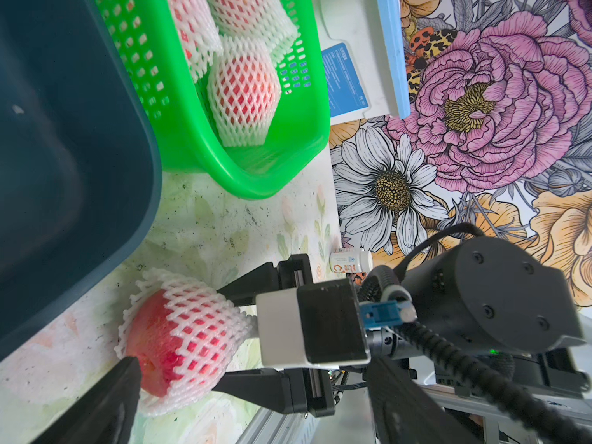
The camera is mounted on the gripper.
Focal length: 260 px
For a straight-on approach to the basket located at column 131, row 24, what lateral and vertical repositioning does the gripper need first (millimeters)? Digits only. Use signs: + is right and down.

[-60, -111]

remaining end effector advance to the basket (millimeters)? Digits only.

89

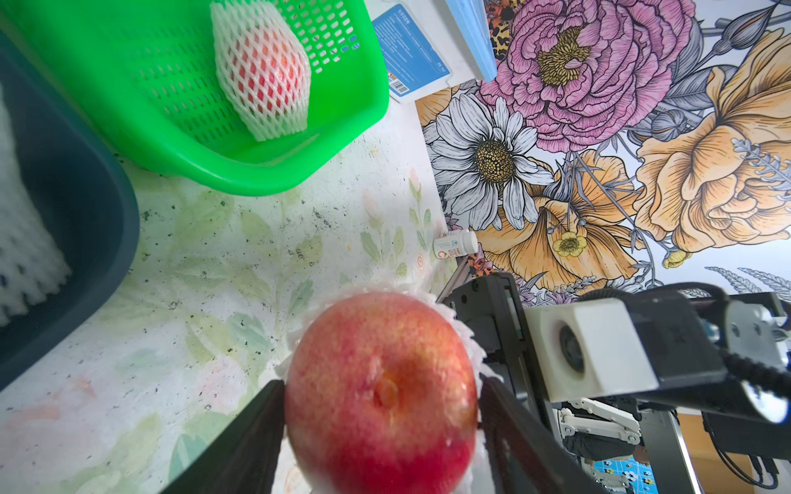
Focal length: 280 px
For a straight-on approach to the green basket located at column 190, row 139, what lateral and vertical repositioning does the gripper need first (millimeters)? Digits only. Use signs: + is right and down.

[-85, -70]

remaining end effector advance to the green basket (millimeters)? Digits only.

63

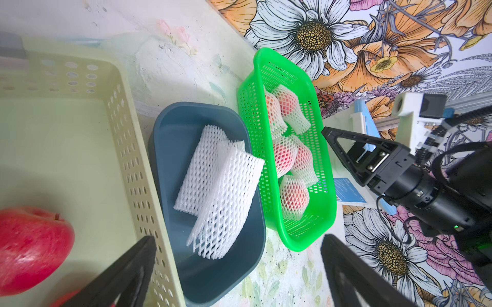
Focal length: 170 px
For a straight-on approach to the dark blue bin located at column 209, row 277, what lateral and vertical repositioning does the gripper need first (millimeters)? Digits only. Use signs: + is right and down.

[-46, 183]

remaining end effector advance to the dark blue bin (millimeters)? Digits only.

82

